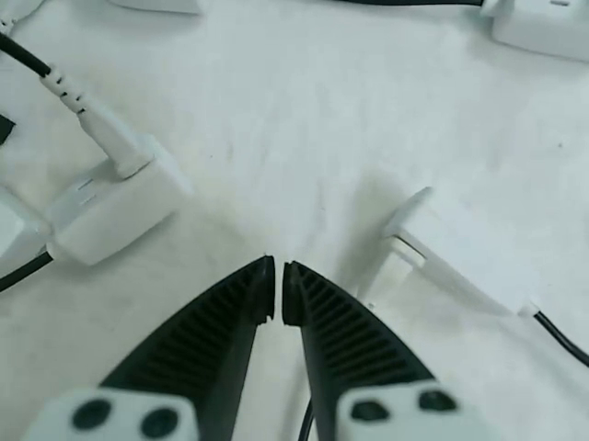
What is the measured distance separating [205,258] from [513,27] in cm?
15.3

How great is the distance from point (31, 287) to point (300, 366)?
112mm

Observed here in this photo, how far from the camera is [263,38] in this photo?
0.606 ft

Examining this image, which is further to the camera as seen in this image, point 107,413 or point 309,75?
point 309,75

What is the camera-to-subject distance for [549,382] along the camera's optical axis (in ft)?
0.496

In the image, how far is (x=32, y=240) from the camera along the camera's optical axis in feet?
0.555

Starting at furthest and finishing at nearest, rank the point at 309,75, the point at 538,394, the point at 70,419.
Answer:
the point at 309,75 → the point at 538,394 → the point at 70,419

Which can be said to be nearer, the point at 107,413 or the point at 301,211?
the point at 107,413

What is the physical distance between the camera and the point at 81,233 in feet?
0.537

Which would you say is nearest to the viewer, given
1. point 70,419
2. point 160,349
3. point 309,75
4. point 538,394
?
point 70,419

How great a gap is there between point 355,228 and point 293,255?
2.7 centimetres

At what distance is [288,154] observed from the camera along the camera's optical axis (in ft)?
0.570

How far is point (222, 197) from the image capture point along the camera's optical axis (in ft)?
0.564

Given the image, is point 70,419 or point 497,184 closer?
point 70,419

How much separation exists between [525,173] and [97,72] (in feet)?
0.610

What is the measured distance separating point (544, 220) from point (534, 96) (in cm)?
5.2

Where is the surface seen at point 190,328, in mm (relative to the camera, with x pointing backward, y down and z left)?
(-98, 27, 23)

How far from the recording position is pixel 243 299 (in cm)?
11.2

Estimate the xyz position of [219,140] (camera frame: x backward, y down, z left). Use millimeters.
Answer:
(-177, -32, 30)

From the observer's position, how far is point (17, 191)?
177 mm

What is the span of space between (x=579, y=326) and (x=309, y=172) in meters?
0.116

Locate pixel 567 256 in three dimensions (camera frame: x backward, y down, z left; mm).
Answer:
(-159, 16, -105)

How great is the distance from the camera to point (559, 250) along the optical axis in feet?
0.523
